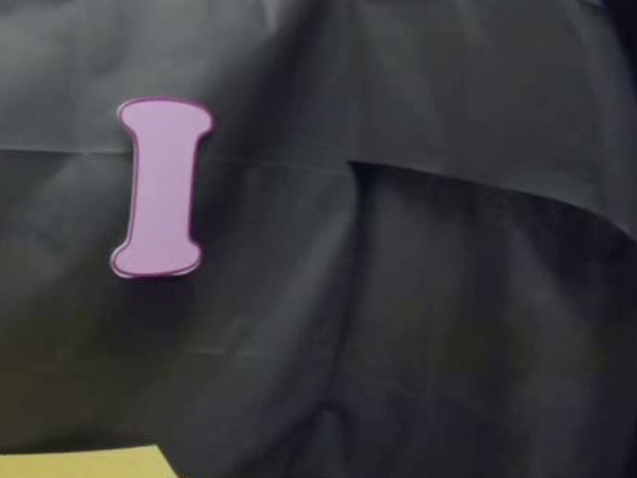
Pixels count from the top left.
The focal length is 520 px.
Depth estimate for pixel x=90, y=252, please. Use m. 0.743 meters
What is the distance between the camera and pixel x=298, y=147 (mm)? 987 millimeters
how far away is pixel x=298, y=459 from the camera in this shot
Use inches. 43.9 inches
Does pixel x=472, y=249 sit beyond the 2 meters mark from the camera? no
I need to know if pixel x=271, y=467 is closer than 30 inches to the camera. no
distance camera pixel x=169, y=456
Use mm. 884 millimeters
